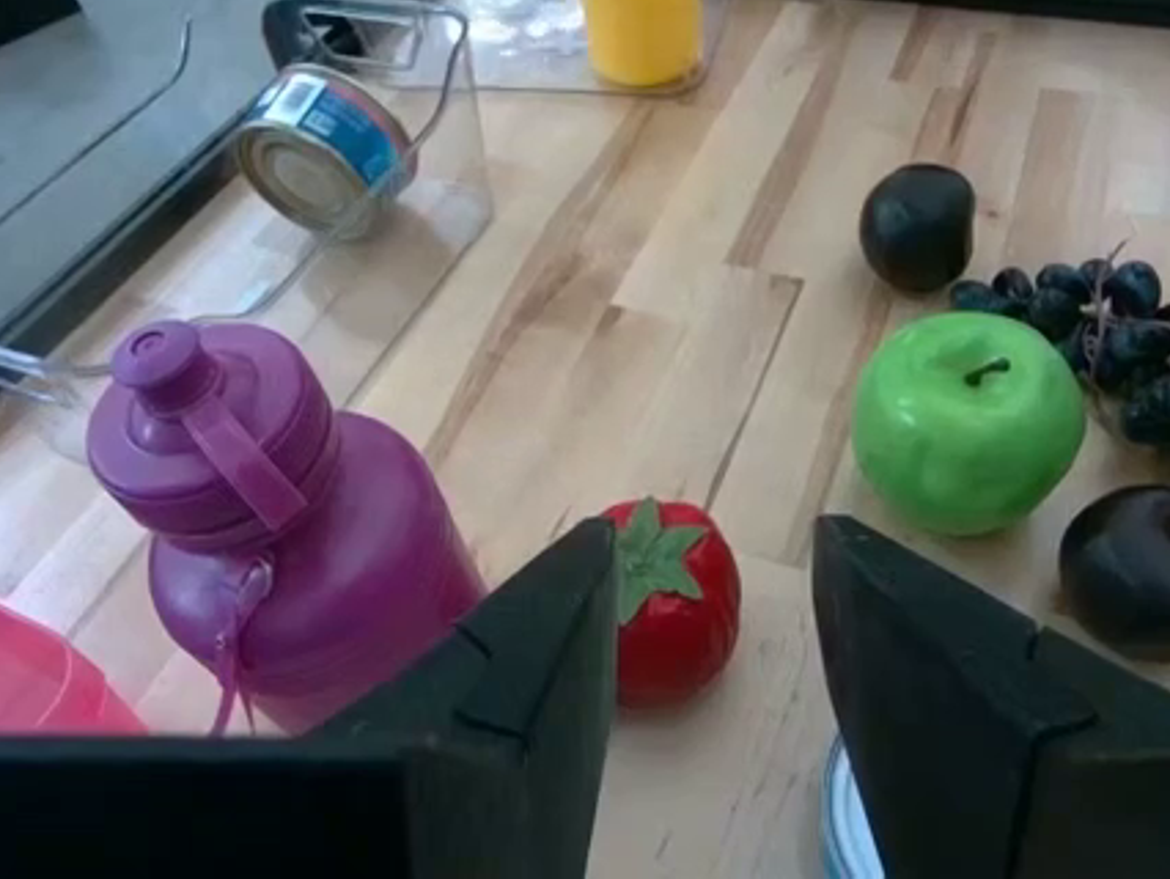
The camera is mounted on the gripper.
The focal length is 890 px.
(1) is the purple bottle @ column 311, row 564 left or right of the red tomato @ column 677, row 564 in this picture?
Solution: Left
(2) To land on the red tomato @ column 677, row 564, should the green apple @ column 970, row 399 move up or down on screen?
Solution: Down
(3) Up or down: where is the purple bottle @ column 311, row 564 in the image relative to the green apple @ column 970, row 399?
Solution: Down
